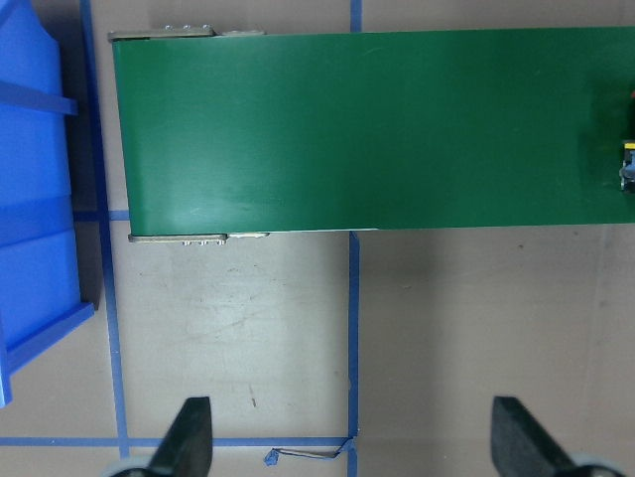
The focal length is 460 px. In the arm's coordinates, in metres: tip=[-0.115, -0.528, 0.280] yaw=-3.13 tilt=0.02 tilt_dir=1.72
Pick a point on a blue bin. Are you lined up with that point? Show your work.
Blue bin: pixel (43, 308)
Going straight down, the gripper lands at: (334, 261)
Gap right in the picture ≈ -0.247 m
Gap up in the picture ≈ -0.024 m
Picture right, in the arm's axes = (cos(yaw), sin(yaw)) = (cos(-3.13), sin(-3.13)) = (-1.000, -0.012)
Picture up, in the arm's axes = (-sin(yaw), cos(yaw)) = (0.012, -1.000)
Move = gap right × picture right + gap up × picture up = -0.247 × (-1.000, -0.012) + (-0.024) × (0.012, -1.000) = (0.247, 0.027) m
Goal = tip + move = (-0.115, -0.528) + (0.247, 0.027) = (0.132, -0.501) m
Distance to move = √(0.247² + 0.027²) = 0.248 m
Lined up (within 0.02 m)? 0.248 ≥ 0.02, so no
